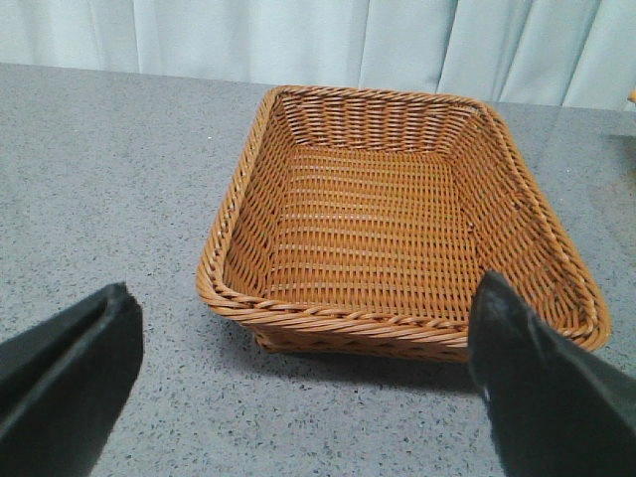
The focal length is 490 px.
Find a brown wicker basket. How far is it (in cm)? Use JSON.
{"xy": [372, 204], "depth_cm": 45.4}
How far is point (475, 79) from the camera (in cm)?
70.1
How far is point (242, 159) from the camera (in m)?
0.399
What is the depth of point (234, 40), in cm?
68.4
